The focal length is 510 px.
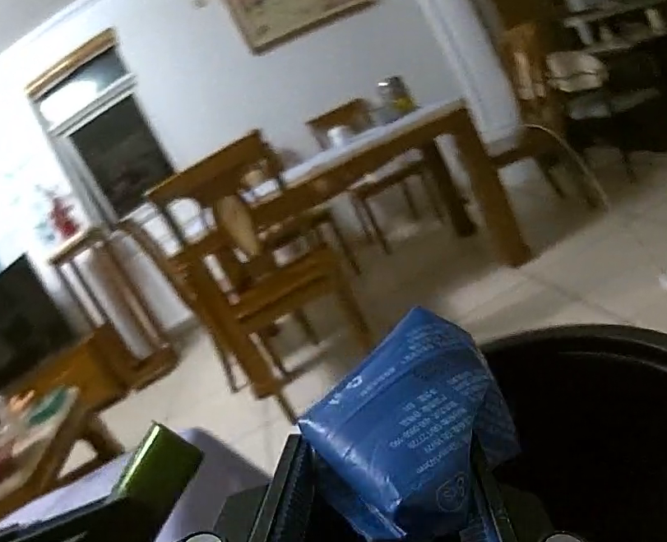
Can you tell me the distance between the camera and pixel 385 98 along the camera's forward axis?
2.683 m

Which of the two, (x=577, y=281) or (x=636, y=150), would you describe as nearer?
(x=577, y=281)

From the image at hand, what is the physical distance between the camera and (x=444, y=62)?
12.237ft

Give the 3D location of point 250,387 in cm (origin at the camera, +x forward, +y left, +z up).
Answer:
(252.9, 42.8, -58.6)

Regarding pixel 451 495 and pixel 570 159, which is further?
pixel 570 159

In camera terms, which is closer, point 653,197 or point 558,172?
point 653,197

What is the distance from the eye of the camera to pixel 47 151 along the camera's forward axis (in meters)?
3.513

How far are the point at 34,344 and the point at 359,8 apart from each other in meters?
3.553

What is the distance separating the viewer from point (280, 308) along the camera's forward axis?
1.937m

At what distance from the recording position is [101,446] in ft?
7.832

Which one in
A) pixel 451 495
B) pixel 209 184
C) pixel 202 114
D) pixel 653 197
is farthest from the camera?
pixel 202 114

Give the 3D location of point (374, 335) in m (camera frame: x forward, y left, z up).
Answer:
(2.388, -0.193, -0.301)

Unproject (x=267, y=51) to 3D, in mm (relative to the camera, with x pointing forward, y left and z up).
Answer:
(3617, 518, 1677)

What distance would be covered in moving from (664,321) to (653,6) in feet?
10.374

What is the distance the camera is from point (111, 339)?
137.41 inches

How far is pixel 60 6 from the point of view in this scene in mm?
3231

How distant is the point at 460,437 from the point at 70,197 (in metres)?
3.995

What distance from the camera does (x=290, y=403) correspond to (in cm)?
215.0

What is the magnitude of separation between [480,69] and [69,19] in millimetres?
3189

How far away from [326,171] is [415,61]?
2.143 metres

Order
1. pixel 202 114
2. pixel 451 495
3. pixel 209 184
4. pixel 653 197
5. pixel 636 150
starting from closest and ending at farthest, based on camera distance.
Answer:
1. pixel 451 495
2. pixel 209 184
3. pixel 653 197
4. pixel 636 150
5. pixel 202 114

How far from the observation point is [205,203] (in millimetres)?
1741

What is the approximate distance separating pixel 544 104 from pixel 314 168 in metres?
1.259
